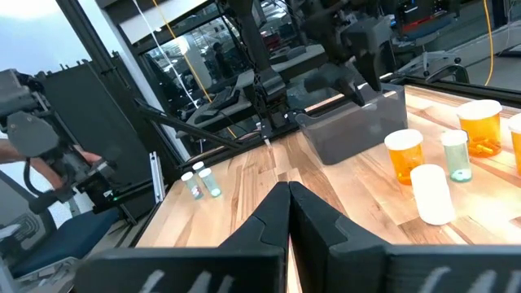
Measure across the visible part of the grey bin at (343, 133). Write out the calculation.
Physical size ≈ 18.5 cm
Edge pixels: (308, 142), (404, 102)
Size in the image = sqrt((404 - 308)^2 + (142 - 102)^2) = 104 px
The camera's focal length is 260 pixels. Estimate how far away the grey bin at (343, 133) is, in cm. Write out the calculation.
Depth = focal length * physical size / size in the image = 260 * 18.5 / 104 = 46.2 cm
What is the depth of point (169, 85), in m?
3.55
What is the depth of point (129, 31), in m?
3.35
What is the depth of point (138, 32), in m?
3.36
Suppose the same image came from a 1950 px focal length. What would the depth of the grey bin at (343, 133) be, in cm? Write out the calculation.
Depth = focal length * physical size / size in the image = 1950 * 18.5 / 104 = 346.9 cm
